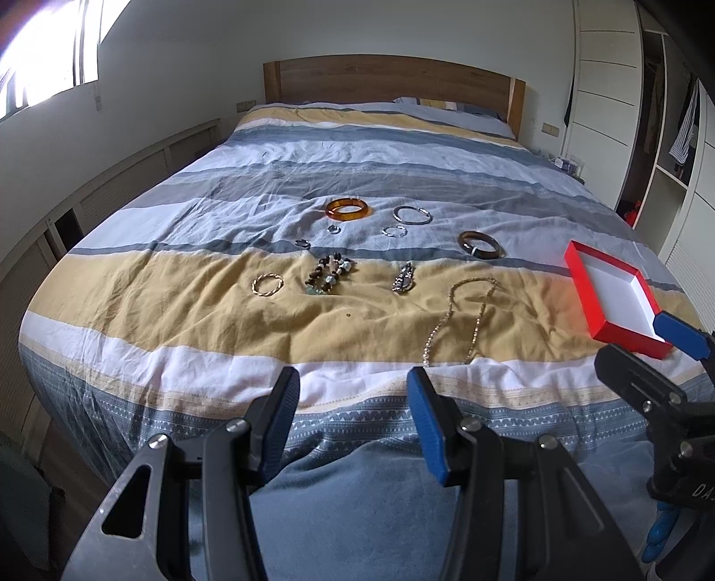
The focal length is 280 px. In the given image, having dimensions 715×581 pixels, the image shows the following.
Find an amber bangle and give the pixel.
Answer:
(347, 208)

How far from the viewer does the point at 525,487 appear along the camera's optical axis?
5.3 centimetres

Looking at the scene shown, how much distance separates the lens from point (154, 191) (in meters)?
0.608

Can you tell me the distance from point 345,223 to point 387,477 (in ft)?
1.244

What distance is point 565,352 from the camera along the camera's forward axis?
0.822 ft

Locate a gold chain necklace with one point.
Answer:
[460, 320]

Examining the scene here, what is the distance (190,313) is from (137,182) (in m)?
1.426

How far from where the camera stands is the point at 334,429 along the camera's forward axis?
0.184 meters

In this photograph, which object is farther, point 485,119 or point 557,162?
point 557,162

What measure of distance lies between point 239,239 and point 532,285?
17.61 inches

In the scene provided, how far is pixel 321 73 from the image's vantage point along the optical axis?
139.4 centimetres

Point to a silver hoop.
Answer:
(413, 214)

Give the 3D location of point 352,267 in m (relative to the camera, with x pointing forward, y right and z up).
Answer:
(0.360, -0.001, 0.044)

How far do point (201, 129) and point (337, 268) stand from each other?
200.6 cm

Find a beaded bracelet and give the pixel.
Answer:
[329, 276]

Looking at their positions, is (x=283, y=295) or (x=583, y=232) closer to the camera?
(x=283, y=295)

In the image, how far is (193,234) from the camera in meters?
0.412

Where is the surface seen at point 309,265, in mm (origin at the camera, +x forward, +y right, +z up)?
(351, -58, 46)

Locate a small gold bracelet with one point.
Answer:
[267, 284]

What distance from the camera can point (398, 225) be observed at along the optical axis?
1.460 feet

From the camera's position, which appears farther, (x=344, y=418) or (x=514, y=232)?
(x=514, y=232)

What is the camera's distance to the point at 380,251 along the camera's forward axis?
1.271 ft

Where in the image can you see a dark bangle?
(479, 245)
